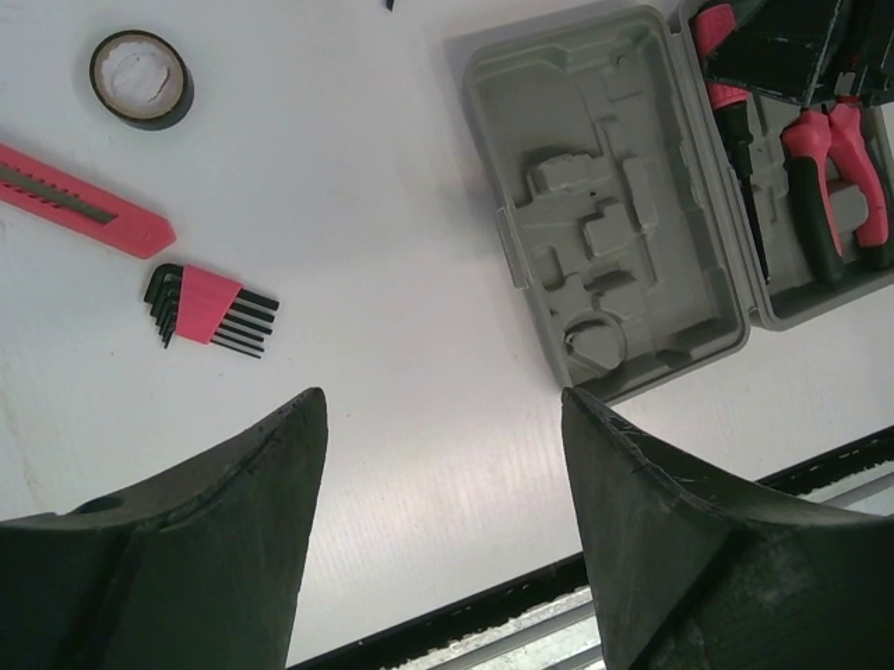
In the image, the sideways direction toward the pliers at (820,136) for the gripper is right.
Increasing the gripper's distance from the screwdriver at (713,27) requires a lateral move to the left.
